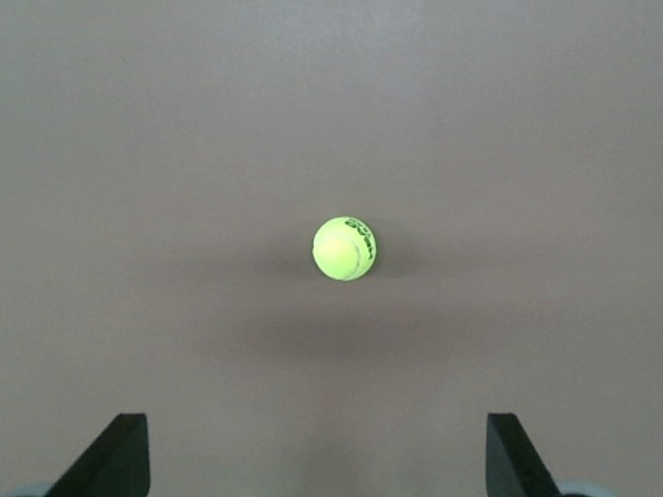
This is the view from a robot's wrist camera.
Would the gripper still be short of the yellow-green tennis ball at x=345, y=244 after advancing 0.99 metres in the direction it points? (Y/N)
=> N
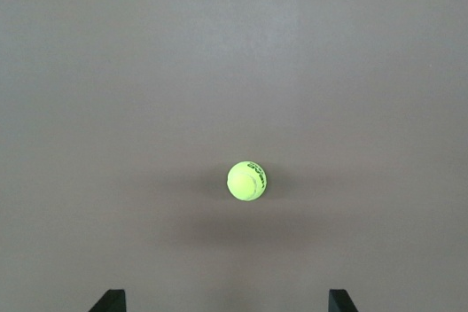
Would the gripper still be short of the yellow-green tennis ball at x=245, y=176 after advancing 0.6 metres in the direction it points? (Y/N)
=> N
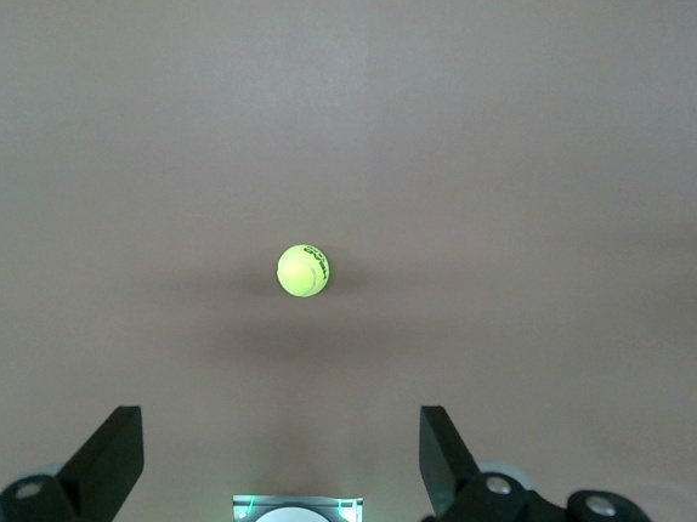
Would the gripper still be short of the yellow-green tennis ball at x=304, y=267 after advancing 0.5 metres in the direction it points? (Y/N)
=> N
